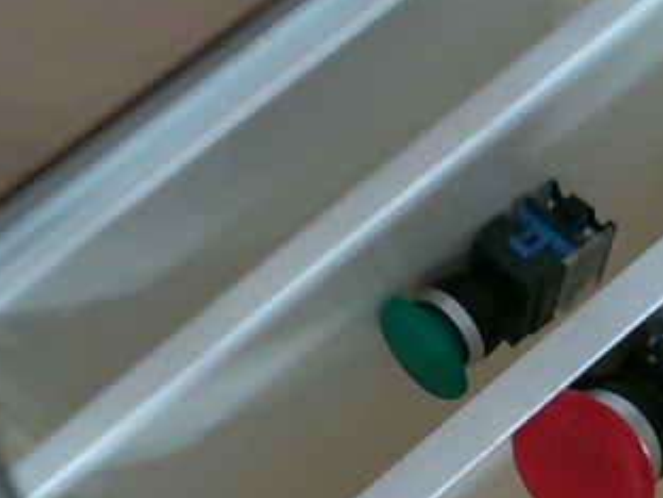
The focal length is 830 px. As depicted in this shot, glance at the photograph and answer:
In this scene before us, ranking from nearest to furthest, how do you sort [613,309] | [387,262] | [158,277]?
[613,309]
[387,262]
[158,277]

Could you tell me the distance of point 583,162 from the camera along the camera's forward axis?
10.94 inches

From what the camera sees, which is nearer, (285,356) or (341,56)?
(285,356)

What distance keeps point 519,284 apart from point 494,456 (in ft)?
0.20

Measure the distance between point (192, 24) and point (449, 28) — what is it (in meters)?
0.09

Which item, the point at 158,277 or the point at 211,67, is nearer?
the point at 211,67

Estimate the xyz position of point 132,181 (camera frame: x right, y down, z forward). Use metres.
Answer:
(-0.064, -0.022, 0.265)

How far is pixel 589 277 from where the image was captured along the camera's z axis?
272mm

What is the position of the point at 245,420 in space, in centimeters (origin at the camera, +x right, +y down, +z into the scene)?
(-2.7, 5.4, 25.6)

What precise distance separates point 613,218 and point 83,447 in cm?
21.2

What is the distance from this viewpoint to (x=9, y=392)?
26.1cm

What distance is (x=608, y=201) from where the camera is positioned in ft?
1.01

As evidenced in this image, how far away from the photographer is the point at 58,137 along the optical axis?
0.865ft

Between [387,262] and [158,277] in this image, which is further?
[158,277]

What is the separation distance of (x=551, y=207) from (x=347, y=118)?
0.258ft

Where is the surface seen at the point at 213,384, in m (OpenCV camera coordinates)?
(-0.033, 0.038, 0.231)

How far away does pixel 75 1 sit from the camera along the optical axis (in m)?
0.24

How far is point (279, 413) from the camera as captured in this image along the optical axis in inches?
10.47

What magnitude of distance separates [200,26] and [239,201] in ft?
0.20

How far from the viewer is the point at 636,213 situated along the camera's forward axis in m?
0.33

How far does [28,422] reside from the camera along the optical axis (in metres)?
0.26

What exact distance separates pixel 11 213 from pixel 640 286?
18.9cm

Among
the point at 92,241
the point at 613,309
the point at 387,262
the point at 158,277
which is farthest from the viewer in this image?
the point at 158,277
